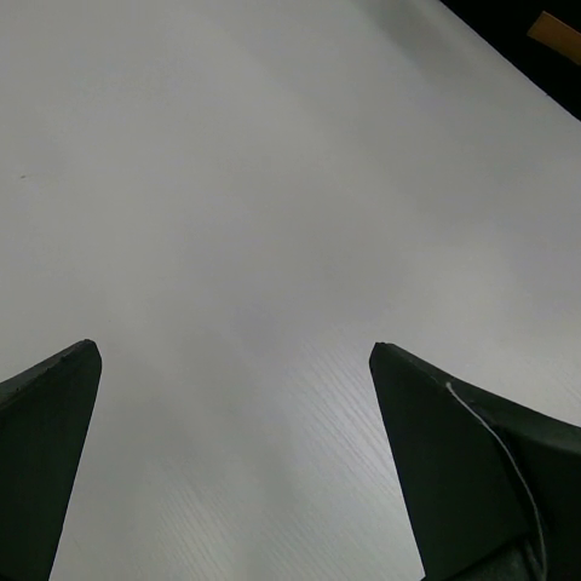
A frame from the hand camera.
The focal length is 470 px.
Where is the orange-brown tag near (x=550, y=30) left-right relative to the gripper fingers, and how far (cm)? Looks like 24.1 cm right.
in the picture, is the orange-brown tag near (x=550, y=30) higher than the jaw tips Yes.
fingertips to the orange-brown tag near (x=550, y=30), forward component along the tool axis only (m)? 0.316 m from the fingertips.
